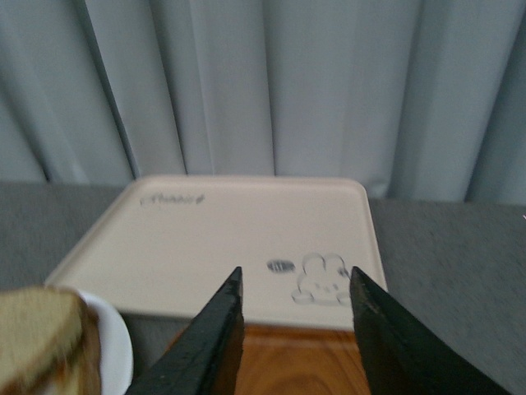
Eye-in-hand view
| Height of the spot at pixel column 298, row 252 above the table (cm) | 0 |
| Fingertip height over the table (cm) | 21 |
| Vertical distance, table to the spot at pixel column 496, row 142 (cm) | 7 |
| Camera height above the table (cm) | 29 |
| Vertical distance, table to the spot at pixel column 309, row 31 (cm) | 23 |
